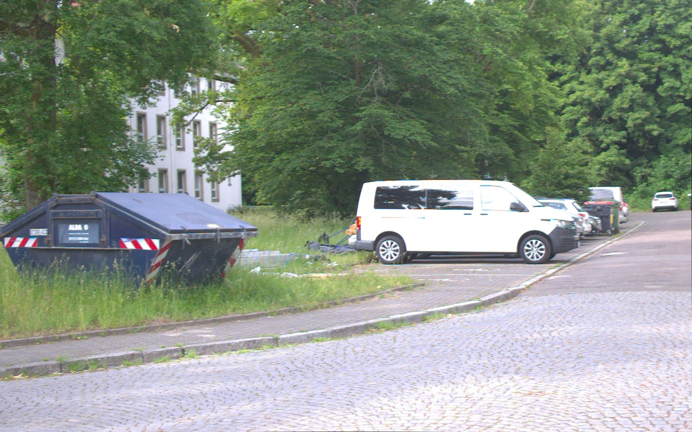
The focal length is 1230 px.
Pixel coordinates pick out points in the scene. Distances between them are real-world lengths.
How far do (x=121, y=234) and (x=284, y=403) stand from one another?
25.2ft

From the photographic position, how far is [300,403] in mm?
9161

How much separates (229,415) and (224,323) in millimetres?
6778

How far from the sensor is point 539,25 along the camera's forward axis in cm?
5696

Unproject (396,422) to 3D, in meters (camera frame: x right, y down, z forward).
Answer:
(0.36, 1.40, 8.27)

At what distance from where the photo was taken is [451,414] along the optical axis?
333 inches

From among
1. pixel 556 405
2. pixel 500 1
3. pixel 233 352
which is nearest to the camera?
pixel 556 405

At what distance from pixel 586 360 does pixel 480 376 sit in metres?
1.41

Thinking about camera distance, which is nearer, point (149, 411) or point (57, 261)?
point (149, 411)

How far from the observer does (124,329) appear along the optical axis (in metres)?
14.8

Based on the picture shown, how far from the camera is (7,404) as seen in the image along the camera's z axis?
32.3 ft

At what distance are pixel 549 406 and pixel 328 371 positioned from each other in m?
2.88

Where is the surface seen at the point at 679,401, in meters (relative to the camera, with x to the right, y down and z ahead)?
(2.38, 1.34, 8.76)

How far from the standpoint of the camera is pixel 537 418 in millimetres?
8182

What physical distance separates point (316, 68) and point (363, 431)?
37.9 meters

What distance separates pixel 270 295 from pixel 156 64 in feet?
55.4

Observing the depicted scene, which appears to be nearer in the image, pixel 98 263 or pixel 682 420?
pixel 682 420

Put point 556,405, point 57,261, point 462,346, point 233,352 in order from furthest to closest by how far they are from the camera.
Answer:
point 57,261 > point 233,352 > point 462,346 > point 556,405

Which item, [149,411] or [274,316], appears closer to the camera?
[149,411]

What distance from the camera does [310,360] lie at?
12.0m

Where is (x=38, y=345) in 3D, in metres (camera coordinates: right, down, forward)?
(-3.46, 1.51, 13.99)

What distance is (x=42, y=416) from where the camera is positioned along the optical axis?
355 inches

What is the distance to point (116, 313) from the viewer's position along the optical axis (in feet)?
49.4
